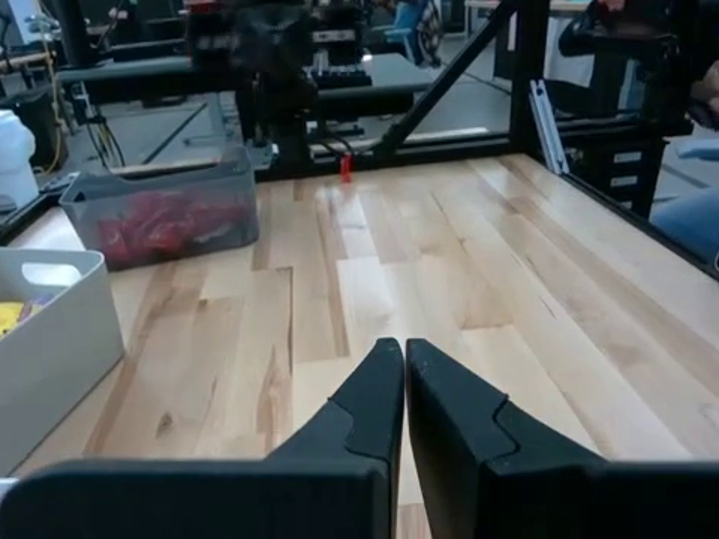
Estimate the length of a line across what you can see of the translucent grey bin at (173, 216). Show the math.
Actual size ~ 18.3 cm
Edge pixels: (74, 228), (255, 193)
Apparent size = sqrt((255 - 74)**2 + (228 - 193)**2) = 184 px
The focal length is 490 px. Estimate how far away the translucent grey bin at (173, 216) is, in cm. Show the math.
Depth = focal length * actual size / apparent size = 490 * 18.3 / 184 = 48.7 cm
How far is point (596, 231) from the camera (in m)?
0.506
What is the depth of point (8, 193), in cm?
336.4
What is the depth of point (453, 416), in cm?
6.9
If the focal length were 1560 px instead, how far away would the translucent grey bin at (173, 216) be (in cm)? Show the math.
Depth = focal length * actual size / apparent size = 1560 * 18.3 / 184 = 155.2 cm
